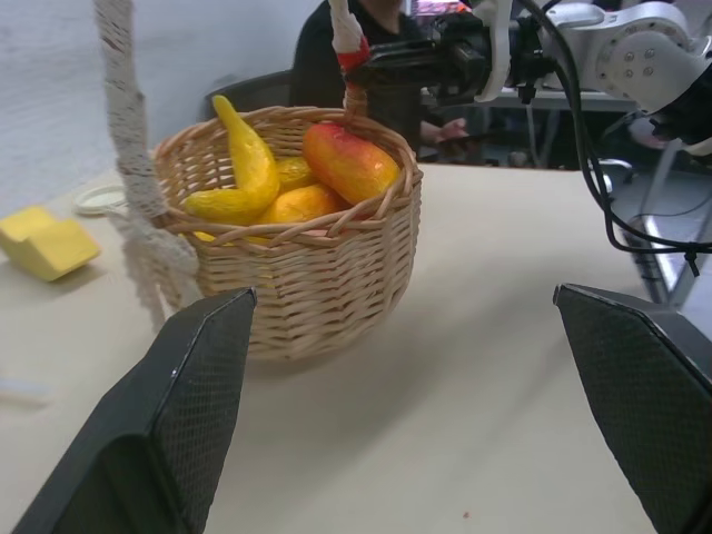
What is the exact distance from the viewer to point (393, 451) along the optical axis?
0.28 meters

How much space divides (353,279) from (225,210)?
10.6cm

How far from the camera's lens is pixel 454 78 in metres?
0.30

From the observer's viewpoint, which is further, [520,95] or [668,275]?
[668,275]

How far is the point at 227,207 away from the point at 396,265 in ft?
0.41

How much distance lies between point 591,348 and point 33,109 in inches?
32.49

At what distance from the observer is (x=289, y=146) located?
1.286 feet

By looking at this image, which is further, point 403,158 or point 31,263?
point 31,263

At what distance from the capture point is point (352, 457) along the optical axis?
27.7cm

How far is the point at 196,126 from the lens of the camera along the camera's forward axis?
0.37m

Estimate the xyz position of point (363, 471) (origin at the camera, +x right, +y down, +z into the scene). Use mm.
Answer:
(5, 125, 270)

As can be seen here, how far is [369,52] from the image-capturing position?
1.029ft

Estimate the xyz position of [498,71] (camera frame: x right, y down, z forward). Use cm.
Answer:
(9.9, -13.6, 29.9)

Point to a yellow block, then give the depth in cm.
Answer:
(46,243), 46.5 cm

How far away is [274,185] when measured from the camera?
0.33 m

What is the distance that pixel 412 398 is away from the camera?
1.035ft

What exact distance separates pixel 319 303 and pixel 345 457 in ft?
0.33

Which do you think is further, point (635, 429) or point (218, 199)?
point (218, 199)
